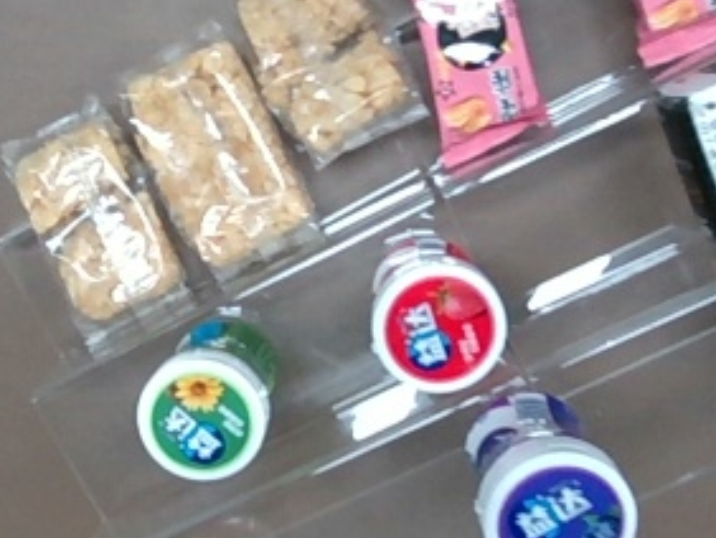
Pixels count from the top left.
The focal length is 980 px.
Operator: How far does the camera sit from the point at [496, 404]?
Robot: It's roughly 42.0 centimetres from the lens.
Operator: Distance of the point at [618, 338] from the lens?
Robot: Approximately 49.9 centimetres.
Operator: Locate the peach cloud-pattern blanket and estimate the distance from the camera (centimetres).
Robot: I can't answer that: there isn't a peach cloud-pattern blanket in the photo.
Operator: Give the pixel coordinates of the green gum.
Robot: [204, 404]
